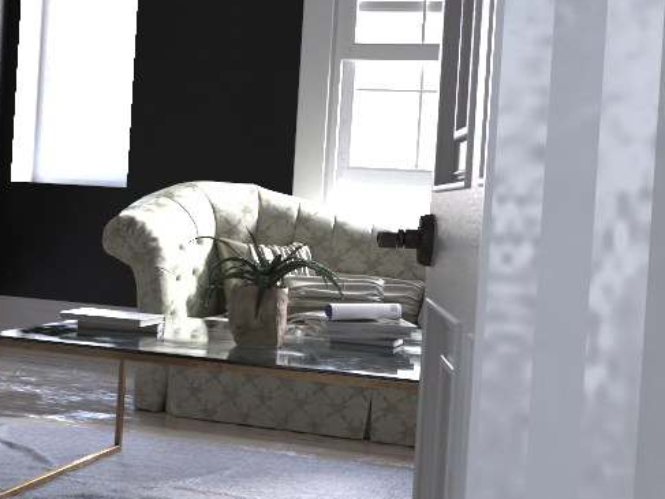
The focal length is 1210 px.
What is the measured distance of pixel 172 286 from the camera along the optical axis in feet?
19.1

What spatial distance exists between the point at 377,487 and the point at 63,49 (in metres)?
4.58

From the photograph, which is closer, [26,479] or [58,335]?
[58,335]

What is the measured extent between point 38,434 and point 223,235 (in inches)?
68.8

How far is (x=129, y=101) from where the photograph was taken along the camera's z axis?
7.92 m

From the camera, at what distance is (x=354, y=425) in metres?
5.49

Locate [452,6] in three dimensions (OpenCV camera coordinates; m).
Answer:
(0.17, -0.35, 1.78)

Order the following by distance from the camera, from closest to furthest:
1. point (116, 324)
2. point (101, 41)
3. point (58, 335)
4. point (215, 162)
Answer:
point (58, 335) < point (116, 324) < point (215, 162) < point (101, 41)

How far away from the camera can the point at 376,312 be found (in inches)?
166

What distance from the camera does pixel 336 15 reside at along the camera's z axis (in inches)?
281

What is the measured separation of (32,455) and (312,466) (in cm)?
110

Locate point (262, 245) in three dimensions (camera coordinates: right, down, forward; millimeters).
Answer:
(-367, -22, 6360)

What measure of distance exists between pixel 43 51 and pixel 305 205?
2.52 m

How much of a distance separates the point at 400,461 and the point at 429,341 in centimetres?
338

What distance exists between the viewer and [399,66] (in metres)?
7.10

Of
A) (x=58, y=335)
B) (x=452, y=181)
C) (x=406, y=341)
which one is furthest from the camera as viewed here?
(x=406, y=341)

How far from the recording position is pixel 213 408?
566 cm

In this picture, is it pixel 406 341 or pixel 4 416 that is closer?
pixel 406 341

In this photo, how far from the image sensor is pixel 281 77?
7311 millimetres

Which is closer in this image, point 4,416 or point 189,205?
point 4,416

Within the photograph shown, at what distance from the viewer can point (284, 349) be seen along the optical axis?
3.92 meters

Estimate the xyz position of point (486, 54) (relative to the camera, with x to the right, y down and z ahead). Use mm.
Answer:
(162, -207, 1299)

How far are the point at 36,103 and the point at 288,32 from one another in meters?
1.91
